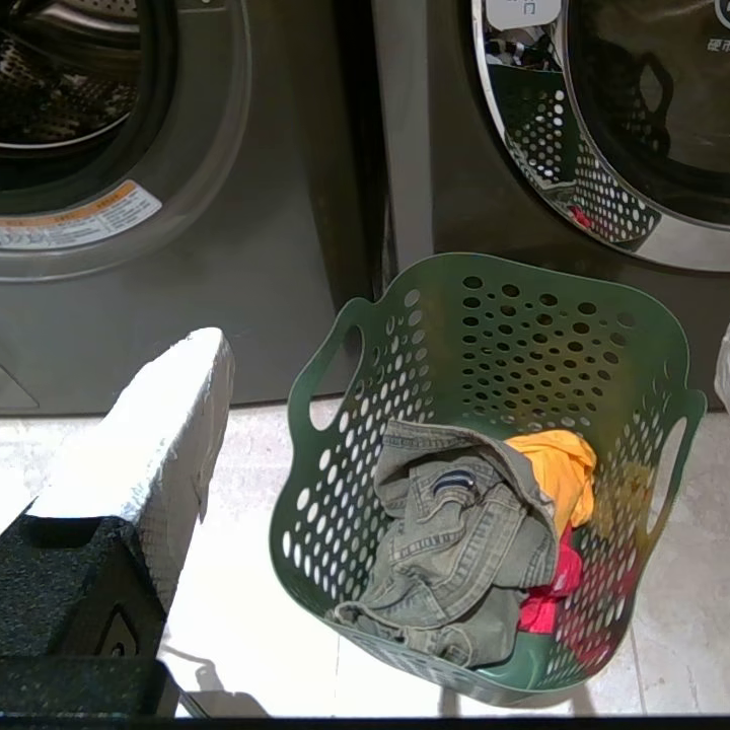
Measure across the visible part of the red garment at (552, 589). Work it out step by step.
Actual size ≈ 10.9 cm
Endpoints: (529, 632), (574, 550)
Size in pixels = √((574 - 529)² + (632 - 550)²) = 94 px
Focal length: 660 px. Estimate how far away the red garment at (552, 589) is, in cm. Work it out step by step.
Depth = focal length · actual size / size in pixels = 660 · 10.9 / 94 = 76.5 cm
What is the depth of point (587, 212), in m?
0.59
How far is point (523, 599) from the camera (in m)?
0.68
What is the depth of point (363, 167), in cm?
65.1
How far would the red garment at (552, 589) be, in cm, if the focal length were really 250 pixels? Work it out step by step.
Depth = focal length · actual size / size in pixels = 250 · 10.9 / 94 = 29.0 cm
